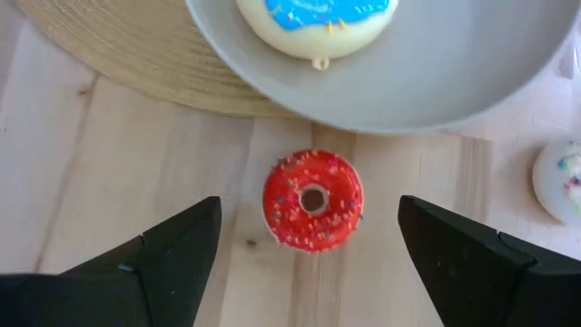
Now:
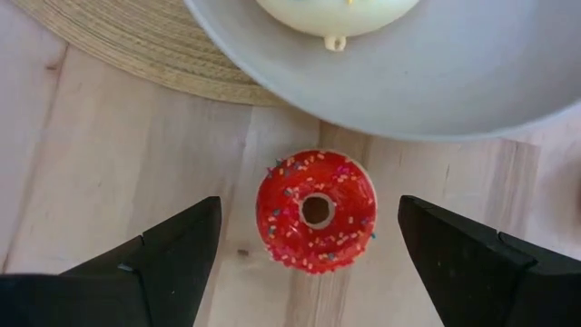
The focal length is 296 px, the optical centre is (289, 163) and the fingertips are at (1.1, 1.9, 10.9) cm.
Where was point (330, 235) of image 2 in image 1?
[326, 217]
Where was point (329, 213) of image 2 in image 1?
[324, 201]
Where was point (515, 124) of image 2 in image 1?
[470, 114]
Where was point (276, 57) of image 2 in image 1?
[274, 76]
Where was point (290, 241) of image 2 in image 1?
[293, 223]
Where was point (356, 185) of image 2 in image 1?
[344, 174]
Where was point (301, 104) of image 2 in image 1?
[298, 108]
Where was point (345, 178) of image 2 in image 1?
[335, 169]
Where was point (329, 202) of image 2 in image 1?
[323, 191]
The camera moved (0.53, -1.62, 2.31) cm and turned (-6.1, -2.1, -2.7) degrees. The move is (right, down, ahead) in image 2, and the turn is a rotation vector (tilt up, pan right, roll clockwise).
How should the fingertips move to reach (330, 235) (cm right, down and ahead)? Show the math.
Match in image 1: (326, 217)
Lens distortion: small
Corrected for the turn = (326, 217) rotated by (6.1, 2.1, 2.7) degrees = (335, 187)
Disparity in y = 187 - 235 = -48 px
Pixels from centre = 187 - 163 = 24 px
Depth = (focal length × move down - pixels from centre × move ahead) / disparity = (296 × (-1.62) - 24 × 2.31) / (-48) = (-479.52 - 55.44) / (-48) = -534.96 / (-48) = 11.1 cm
Right of the camera = (x - centre x) × depth / focal length = (330 - 289) × 11.1 / 296 = 1.5 cm
Down from the camera = (y - centre y) × depth / focal length = (235 - 163) × 11.1 / 296 = 2.7 cm
Offset = (right, down, depth) - fingertips = (1.5, 2.7, 11.1) - (1.1, 1.9, 10.9) = (0.4, 0.8, 0.2) cm
Between the fingers? yes
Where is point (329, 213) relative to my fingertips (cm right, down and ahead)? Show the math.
Match in image 1: (324, 201)
Lens distortion: small
Corrected for the turn = (324, 201) rotated by (6.1, 2.1, 2.7) degrees = (334, 171)
Disparity in y = 171 - 213 = -42 px
Pixels from centre = 171 - 163 = 8 px
Depth = (focal length × move down - pixels from centre × move ahead) / disparity = (296 × (-1.62) - 8 × 2.31) / (-42) = (-479.52 - 18.48) / (-42) = -498 / (-42) = 11.9 cm
Right of the camera = (x - centre x) × depth / focal length = (329 - 289) × 11.9 / 296 = 1.6 cm
Down from the camera = (y - centre y) × depth / focal length = (213 - 163) × 11.9 / 296 = 2.0 cm
Offset = (right, down, depth) - fingertips = (1.6, 2.0, 11.9) - (1.1, 1.9, 10.9) = (0.5, 0.1, 1.0) cm
Between the fingers? maybe
